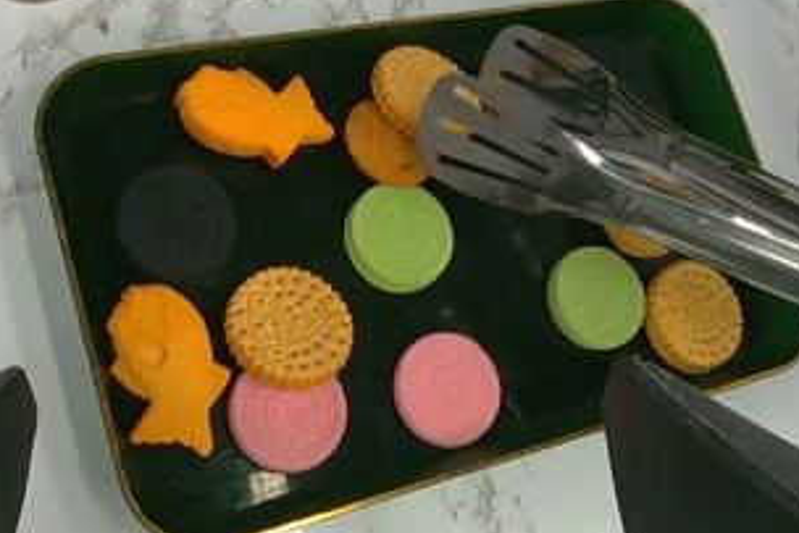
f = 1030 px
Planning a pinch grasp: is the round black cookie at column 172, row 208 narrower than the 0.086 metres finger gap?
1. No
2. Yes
2
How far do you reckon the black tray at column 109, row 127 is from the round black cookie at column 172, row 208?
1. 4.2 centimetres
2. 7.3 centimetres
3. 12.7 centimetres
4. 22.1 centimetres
1
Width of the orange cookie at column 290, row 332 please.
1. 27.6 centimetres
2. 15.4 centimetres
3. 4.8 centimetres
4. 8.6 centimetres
3
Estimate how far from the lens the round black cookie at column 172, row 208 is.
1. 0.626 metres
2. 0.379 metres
2
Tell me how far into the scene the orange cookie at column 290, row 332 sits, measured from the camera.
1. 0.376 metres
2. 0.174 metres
1
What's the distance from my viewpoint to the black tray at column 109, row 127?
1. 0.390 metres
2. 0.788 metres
1
